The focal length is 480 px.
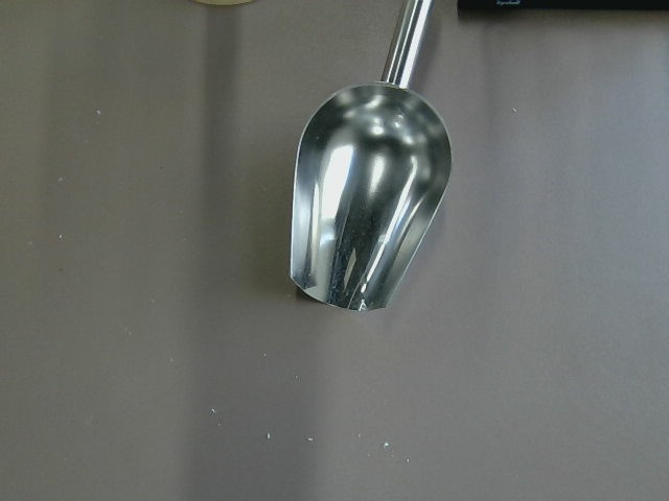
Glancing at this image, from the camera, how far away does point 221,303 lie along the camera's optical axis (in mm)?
346

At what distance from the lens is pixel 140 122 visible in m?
0.358

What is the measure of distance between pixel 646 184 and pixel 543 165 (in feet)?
0.232

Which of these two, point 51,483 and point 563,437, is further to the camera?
point 51,483

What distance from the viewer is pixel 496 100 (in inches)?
13.44

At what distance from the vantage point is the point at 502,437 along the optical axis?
327mm

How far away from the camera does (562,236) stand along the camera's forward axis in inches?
13.09

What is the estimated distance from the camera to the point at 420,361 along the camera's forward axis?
13.15 inches

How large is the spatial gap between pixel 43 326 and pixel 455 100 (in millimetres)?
340

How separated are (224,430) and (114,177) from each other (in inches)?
7.88

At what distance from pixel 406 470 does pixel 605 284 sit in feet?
0.611

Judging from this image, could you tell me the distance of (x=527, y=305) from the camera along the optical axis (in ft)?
1.087

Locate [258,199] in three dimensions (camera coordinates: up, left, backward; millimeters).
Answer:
(35, 56, -348)

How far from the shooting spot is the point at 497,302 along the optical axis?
33.3 centimetres

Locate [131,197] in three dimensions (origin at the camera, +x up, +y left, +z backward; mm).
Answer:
(38, 150, -355)

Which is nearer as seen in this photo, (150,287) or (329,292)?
(329,292)

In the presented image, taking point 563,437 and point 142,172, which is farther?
point 142,172

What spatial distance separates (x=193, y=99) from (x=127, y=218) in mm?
100

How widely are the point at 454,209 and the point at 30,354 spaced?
0.324m

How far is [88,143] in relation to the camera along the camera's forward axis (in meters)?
0.359

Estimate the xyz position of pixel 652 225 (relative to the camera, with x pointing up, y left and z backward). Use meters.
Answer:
(0.016, -0.216, -0.329)
